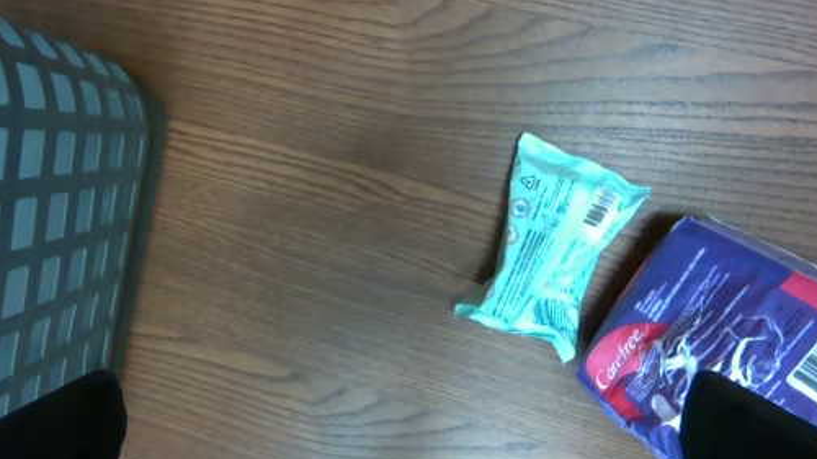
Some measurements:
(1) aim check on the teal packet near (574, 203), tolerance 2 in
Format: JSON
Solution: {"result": false}
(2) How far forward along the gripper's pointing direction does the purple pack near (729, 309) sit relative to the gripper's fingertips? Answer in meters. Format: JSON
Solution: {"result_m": 0.151}
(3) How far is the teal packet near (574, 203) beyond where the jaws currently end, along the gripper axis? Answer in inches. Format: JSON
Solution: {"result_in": 9.0}
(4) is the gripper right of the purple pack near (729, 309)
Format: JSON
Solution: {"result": false}
